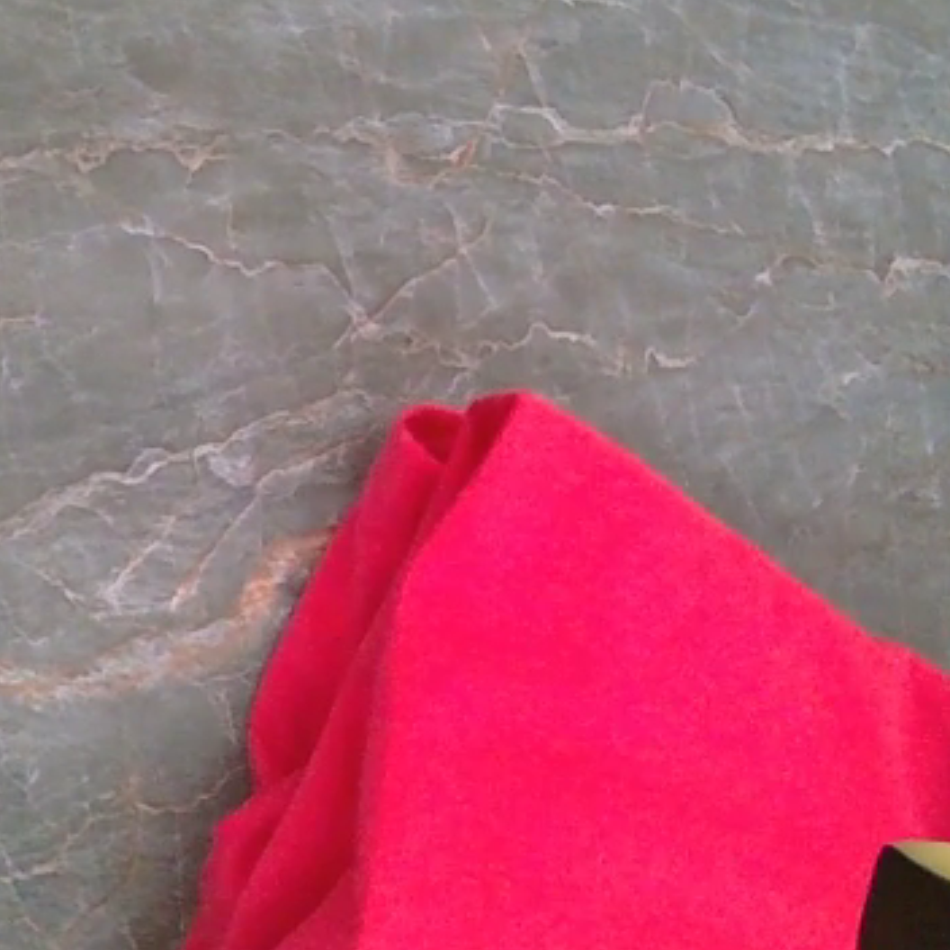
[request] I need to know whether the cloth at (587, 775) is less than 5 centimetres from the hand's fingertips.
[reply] No
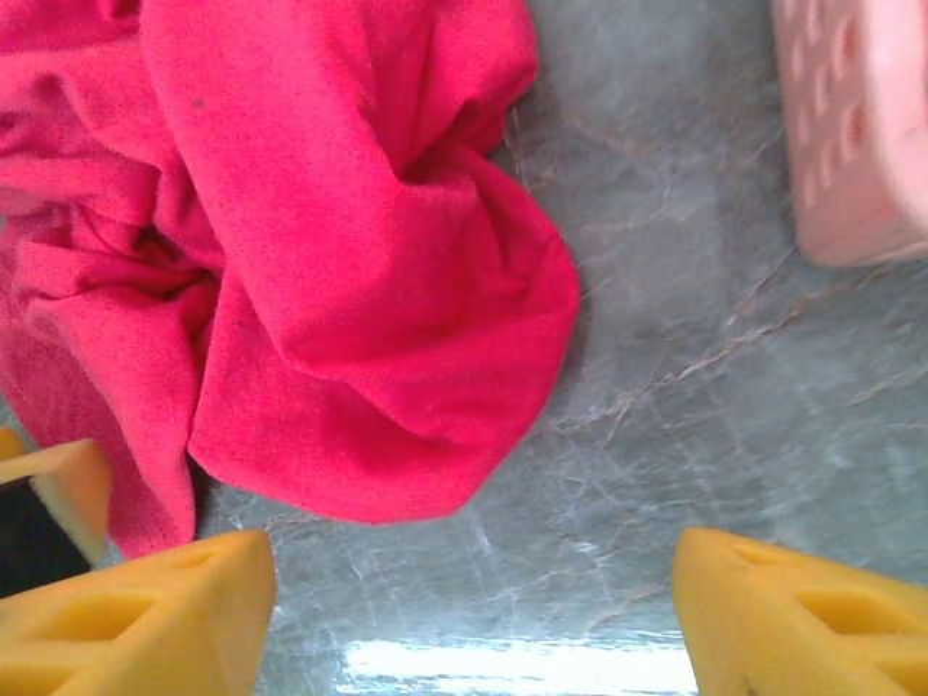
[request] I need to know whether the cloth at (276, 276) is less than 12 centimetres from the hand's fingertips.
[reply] Yes
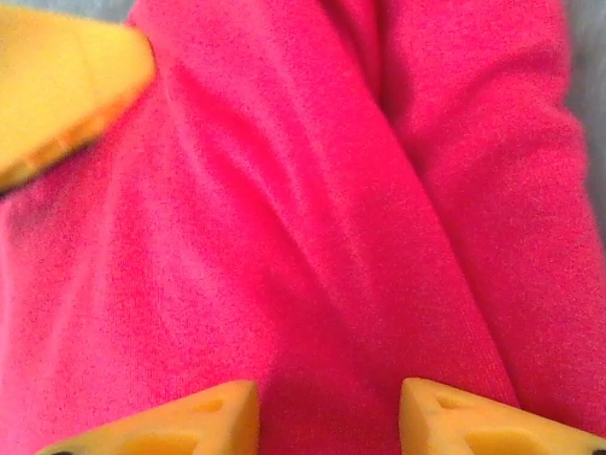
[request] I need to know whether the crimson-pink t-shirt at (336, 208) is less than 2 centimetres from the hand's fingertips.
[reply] No
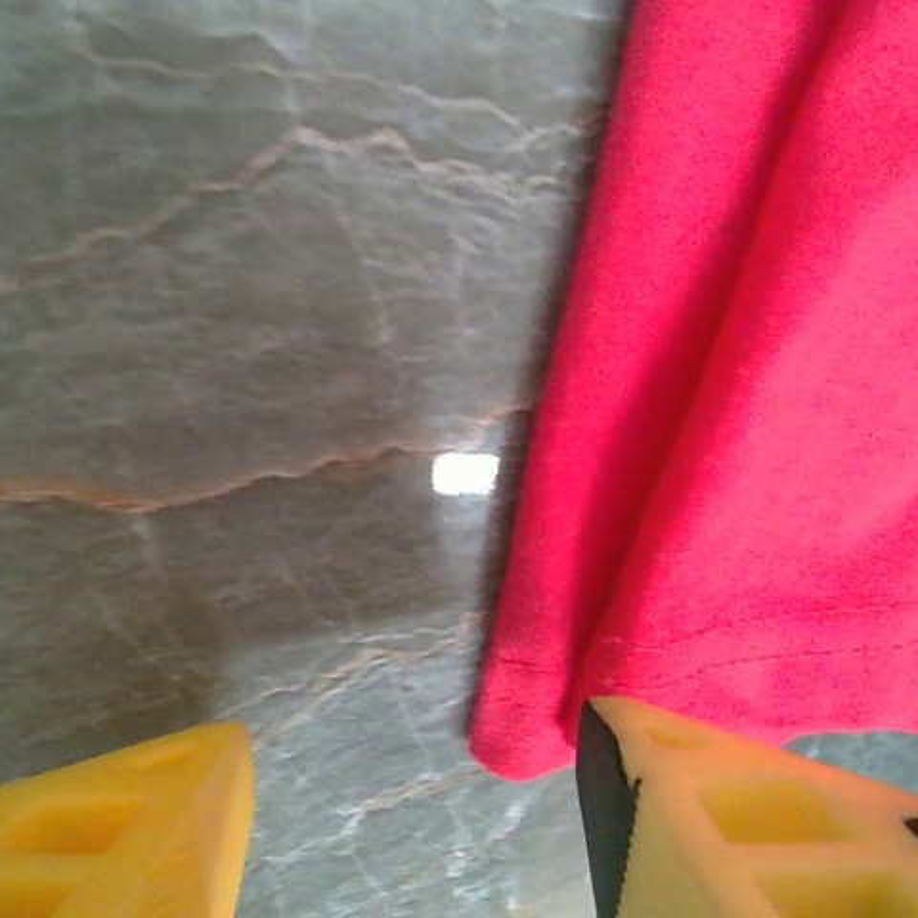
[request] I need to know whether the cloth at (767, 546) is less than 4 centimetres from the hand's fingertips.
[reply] No
